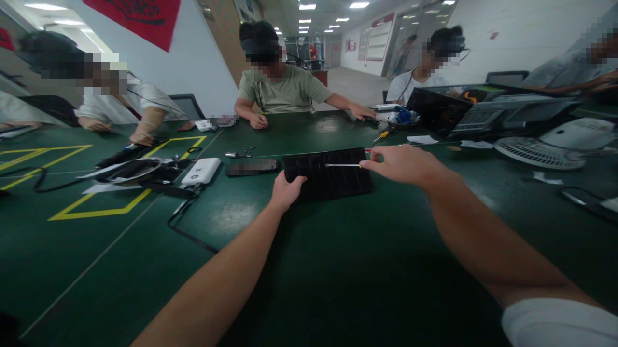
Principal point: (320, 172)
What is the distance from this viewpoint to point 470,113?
24.00 inches

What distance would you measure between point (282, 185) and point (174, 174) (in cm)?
45.9

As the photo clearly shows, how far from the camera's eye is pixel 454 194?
0.191m

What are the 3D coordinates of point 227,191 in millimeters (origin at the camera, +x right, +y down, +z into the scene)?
(-280, 77, 452)

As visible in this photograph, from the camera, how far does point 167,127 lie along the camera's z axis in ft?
3.093

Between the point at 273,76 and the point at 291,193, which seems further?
the point at 273,76

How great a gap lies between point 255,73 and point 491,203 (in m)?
1.485

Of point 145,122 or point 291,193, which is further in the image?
point 145,122

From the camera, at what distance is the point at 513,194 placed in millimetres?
419

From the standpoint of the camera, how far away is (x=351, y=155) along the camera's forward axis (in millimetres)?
420

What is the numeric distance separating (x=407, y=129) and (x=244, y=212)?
86.6cm

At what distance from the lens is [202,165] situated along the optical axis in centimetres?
51.1

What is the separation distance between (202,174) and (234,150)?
0.696 ft

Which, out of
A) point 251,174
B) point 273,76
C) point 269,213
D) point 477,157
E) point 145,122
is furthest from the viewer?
point 273,76

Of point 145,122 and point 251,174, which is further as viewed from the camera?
point 145,122

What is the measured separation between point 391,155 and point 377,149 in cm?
4.5

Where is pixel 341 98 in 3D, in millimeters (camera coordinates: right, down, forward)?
(132, -607, 923)

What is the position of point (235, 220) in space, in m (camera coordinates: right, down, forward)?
(-0.204, 0.154, 0.365)

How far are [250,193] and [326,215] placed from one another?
24.5cm

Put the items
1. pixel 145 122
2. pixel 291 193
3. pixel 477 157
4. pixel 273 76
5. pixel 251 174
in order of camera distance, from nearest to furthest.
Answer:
1. pixel 291 193
2. pixel 251 174
3. pixel 477 157
4. pixel 145 122
5. pixel 273 76

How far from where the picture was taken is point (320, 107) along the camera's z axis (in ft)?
3.597

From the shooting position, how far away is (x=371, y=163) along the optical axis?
0.948 feet

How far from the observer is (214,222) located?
0.360 m
